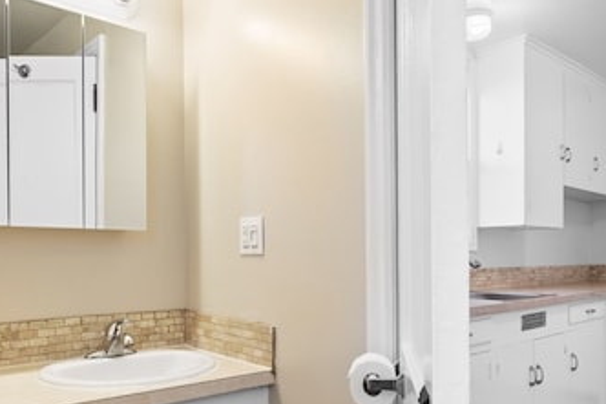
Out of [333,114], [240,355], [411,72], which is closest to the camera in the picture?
[411,72]

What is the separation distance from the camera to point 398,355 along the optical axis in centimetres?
113

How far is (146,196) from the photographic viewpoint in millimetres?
1944

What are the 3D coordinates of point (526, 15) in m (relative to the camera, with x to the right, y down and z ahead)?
(1.22, -1.00, 3.07)

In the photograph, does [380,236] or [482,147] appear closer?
[380,236]

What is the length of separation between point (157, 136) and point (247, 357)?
905 millimetres

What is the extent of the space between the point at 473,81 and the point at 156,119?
211 centimetres

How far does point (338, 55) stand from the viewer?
1436mm

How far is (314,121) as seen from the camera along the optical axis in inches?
58.5

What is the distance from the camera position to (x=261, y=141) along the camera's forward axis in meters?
1.67

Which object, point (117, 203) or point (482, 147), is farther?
point (482, 147)

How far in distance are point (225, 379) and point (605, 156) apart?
3.86 metres

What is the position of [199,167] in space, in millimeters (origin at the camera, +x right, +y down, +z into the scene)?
(-387, -120, 1968)

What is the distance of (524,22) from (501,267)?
1505 mm

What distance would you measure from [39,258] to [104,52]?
0.73 metres

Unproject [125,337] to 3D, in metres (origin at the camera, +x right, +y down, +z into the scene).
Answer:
(-0.62, 0.47, 1.74)

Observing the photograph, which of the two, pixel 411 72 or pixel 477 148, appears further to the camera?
pixel 477 148

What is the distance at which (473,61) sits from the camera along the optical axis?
11.3ft

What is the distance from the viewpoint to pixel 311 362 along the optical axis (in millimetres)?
1423

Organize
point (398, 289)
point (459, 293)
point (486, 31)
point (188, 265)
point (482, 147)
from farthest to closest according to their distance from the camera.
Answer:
point (482, 147), point (486, 31), point (188, 265), point (398, 289), point (459, 293)

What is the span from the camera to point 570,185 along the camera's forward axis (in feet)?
12.3

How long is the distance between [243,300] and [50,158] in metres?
0.78

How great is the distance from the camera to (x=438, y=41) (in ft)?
1.66
